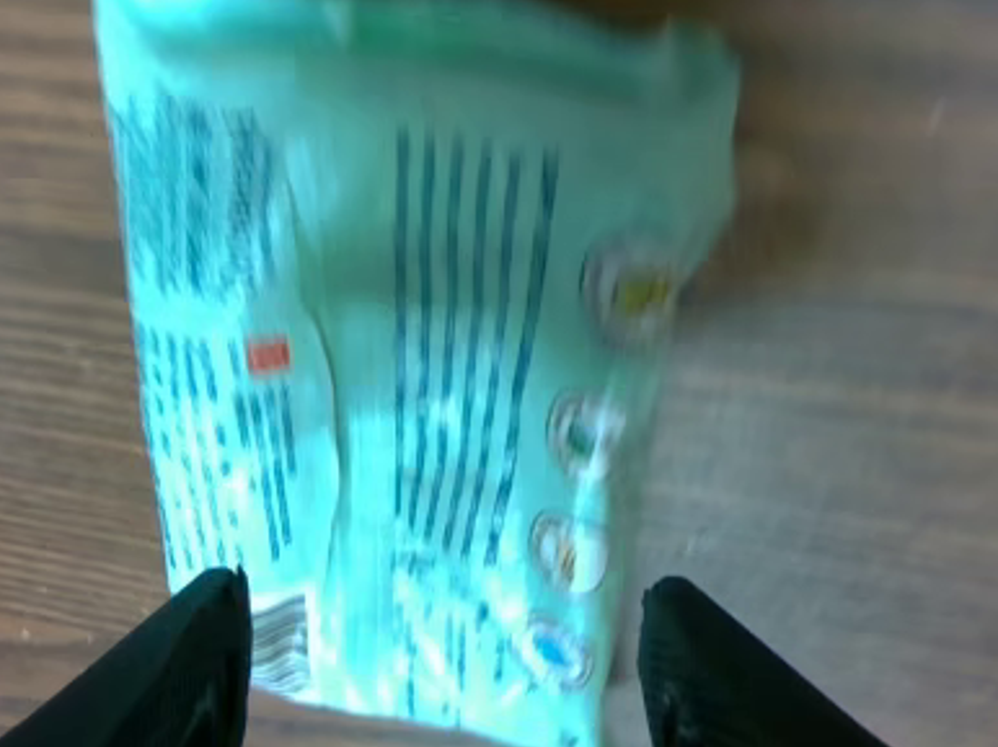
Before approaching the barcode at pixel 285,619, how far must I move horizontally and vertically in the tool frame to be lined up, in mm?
The in-plane displacement from the gripper axis to the barcode at pixel 285,619 amounts to 25 mm left and 24 mm down.
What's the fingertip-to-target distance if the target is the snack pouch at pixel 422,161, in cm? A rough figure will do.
About 5 cm from the snack pouch at pixel 422,161.
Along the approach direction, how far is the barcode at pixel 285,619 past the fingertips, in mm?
About 24 mm, forward only.
